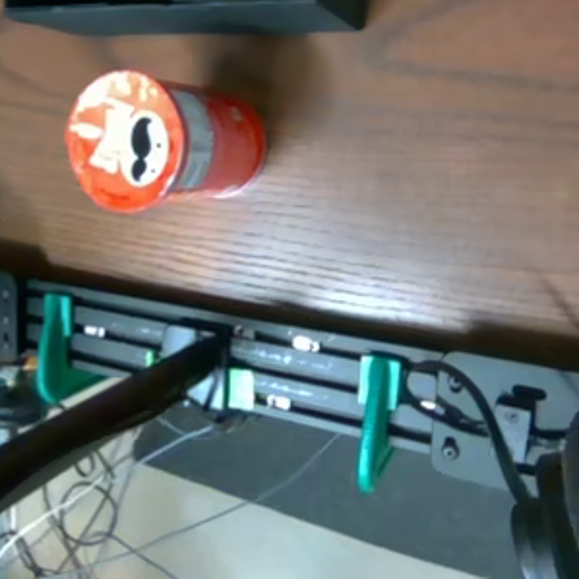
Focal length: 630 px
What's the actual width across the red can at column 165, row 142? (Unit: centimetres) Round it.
6 cm
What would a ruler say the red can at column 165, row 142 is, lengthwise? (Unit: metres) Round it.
0.11 m
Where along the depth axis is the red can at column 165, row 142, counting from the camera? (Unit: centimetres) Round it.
31 cm
